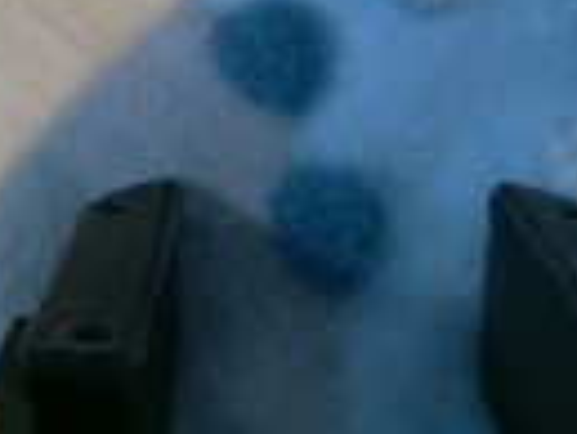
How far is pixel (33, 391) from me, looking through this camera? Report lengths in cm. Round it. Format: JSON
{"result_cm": 7}
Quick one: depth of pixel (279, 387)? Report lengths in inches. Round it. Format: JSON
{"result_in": 4}
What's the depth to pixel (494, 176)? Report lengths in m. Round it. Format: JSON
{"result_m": 0.11}
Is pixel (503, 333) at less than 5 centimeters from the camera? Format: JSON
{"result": false}
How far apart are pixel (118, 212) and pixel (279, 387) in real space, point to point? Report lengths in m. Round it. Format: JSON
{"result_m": 0.03}
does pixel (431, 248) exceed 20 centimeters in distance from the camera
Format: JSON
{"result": false}
